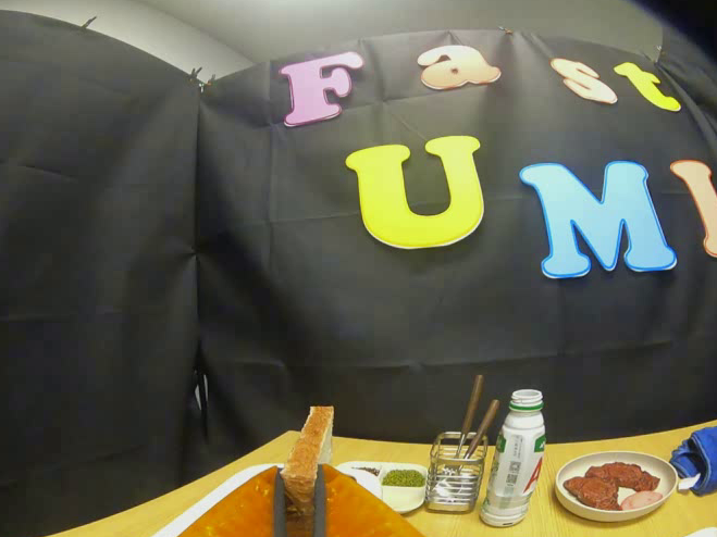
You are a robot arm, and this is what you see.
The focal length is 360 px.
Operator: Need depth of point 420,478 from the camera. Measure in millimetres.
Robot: 453 mm
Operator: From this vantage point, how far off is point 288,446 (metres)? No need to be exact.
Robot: 0.60 m
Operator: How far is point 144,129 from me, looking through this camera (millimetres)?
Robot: 839 mm
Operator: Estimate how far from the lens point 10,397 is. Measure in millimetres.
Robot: 386 mm
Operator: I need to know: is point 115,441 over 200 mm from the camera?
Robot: yes
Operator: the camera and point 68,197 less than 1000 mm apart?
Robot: yes
